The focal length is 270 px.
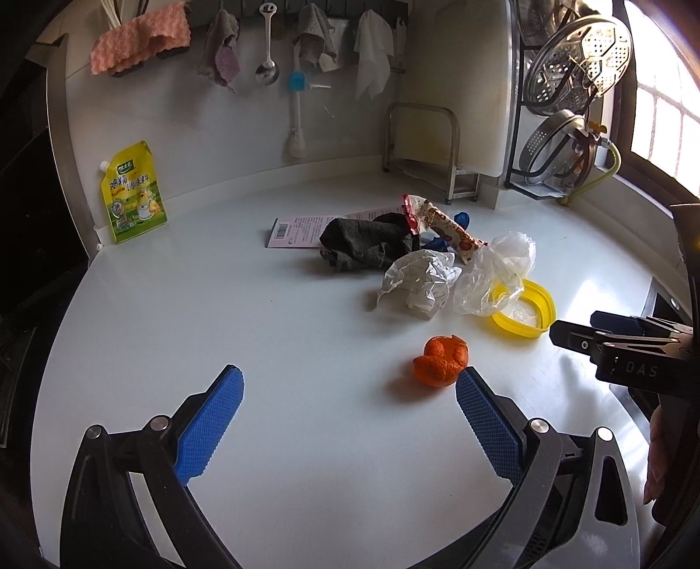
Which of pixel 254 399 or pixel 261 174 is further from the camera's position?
pixel 261 174

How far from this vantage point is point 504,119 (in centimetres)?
28.3

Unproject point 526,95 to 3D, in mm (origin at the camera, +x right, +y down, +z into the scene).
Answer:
(293, -329, 281)

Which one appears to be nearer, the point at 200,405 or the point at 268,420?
the point at 200,405

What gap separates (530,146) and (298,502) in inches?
21.14

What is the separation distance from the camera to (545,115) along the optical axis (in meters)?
0.293

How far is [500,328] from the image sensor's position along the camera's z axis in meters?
0.221

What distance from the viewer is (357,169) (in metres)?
0.560

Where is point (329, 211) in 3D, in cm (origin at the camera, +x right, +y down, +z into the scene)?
(-3.3, -12.8, 40.6)

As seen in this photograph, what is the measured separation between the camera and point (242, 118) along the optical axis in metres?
0.399

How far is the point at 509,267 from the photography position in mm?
209

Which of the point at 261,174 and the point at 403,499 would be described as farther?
the point at 261,174

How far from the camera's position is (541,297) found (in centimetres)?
23.0

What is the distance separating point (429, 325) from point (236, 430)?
17.6cm

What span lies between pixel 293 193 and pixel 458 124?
318 millimetres

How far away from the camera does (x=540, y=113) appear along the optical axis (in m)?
0.298

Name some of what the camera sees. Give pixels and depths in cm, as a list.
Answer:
- dark cloth (363, 244): 27.0 cm
- white counter (263, 333): 22.2 cm
- card (298, 229): 33.7 cm

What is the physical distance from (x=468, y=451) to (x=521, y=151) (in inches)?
18.70
